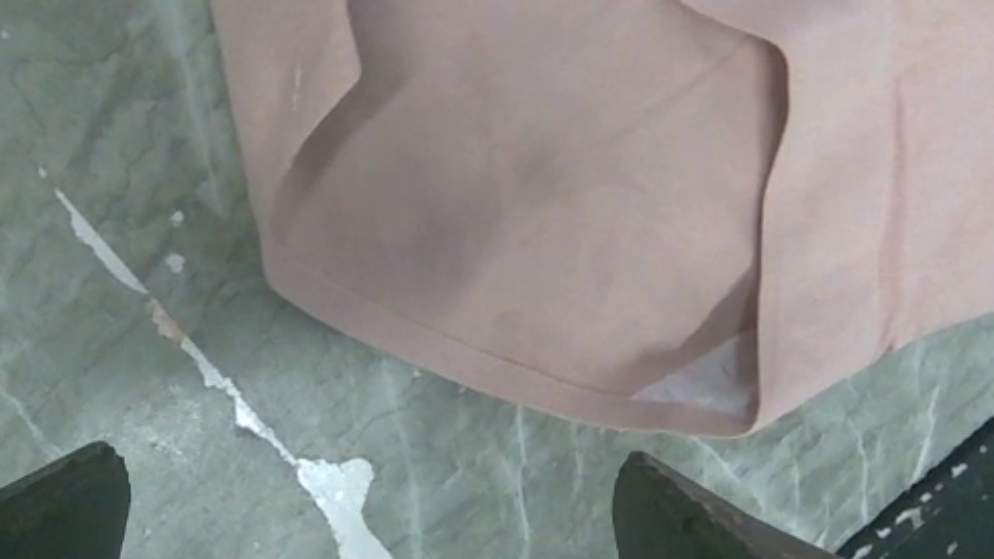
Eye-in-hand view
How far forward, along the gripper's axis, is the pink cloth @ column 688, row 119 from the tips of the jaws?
About 3.6 in.
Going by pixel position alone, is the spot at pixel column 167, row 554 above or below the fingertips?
Below.
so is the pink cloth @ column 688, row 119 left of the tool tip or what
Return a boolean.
False
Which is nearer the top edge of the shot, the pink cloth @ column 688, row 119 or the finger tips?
The pink cloth @ column 688, row 119.
